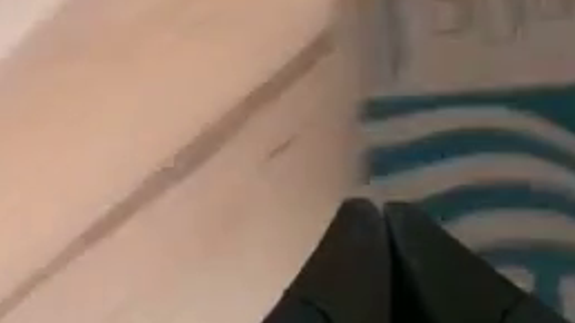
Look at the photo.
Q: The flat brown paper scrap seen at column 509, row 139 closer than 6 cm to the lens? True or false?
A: False
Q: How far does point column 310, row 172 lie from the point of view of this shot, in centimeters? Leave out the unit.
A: 16.6
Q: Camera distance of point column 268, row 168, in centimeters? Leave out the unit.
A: 16.7
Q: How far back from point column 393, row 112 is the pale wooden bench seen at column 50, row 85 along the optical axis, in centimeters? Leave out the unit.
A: 3.1
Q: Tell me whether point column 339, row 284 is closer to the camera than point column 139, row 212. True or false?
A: True
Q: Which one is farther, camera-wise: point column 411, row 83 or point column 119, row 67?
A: point column 119, row 67
